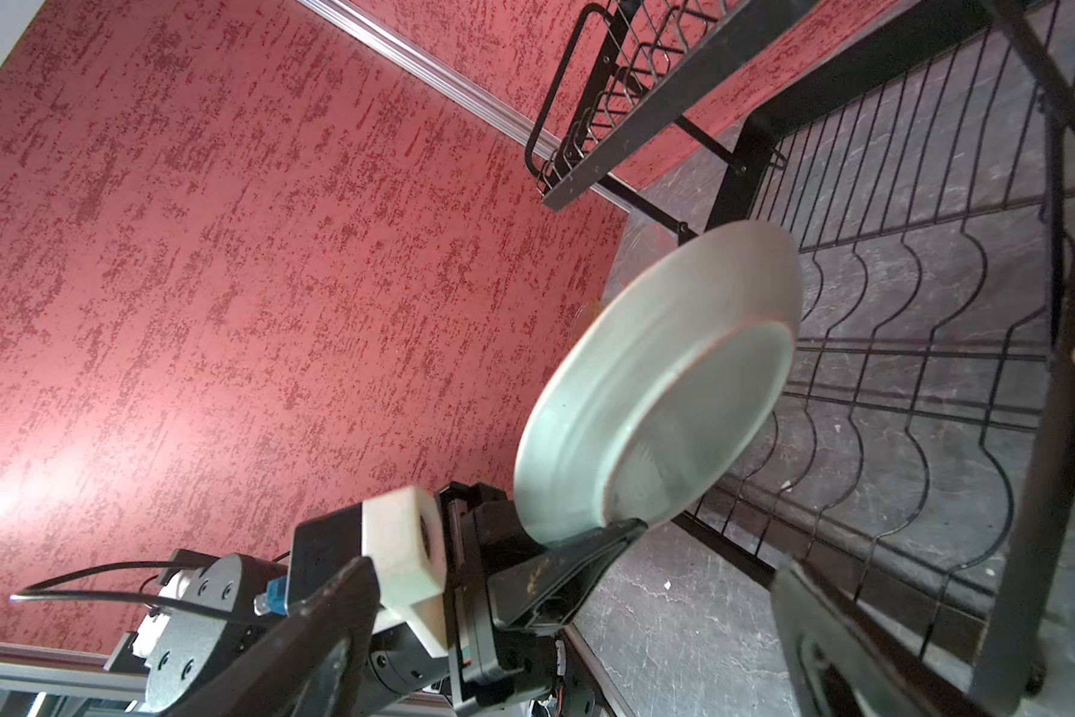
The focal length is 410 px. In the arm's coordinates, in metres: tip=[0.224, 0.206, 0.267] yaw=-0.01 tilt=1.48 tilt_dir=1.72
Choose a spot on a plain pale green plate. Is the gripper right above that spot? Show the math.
Plain pale green plate: pixel (656, 387)
Where the gripper would land: (990, 705)
Error right in the picture ≈ 0.010 m (measured in the arm's xy plane; from this camera angle, the point appears left of the landing spot)
Error up in the picture ≈ 0.074 m
Picture right, in the arm's axes = (cos(yaw), sin(yaw)) = (cos(-0.01), sin(-0.01)) = (1.000, -0.010)
Picture up, in the arm's axes = (-sin(yaw), cos(yaw)) = (0.010, 1.000)
Move = error right × picture right + error up × picture up = 0.010 × (1.000, -0.010) + 0.074 × (0.010, 1.000) = (0.011, 0.074) m
New position = tip + move = (0.224, 0.206) + (0.011, 0.074) = (0.235, 0.280) m
Distance to move = √(0.011² + 0.074²) = 0.075 m
Lined up (within 0.02 m)? 0.075 ≥ 0.02, so no
